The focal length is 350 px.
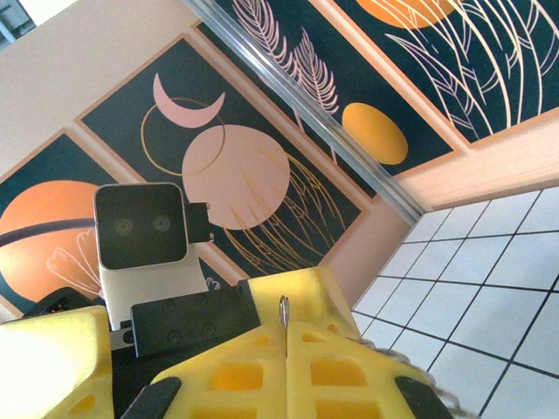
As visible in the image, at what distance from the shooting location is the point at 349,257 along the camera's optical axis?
84.3cm

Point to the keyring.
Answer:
[284, 312]

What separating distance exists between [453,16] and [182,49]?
59.3 cm

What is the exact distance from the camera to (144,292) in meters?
0.171

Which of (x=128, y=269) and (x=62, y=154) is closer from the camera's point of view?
(x=128, y=269)

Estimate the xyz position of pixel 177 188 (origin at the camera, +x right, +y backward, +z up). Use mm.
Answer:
(-55, -186, 14)

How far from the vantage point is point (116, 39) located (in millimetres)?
778

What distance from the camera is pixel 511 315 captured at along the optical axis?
0.422m

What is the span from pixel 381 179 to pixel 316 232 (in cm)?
21.4

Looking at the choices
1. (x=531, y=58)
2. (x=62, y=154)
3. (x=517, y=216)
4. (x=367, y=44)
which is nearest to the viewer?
(x=531, y=58)

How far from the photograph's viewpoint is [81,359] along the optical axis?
77mm

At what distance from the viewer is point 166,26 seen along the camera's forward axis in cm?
81.1

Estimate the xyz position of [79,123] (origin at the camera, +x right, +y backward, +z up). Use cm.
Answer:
(-43.2, -73.8, 19.3)

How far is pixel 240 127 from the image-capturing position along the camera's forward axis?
827 millimetres

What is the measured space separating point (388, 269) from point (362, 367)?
748 mm

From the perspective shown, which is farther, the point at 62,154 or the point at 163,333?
the point at 62,154

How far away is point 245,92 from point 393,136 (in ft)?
1.200

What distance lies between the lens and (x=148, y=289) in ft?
0.564
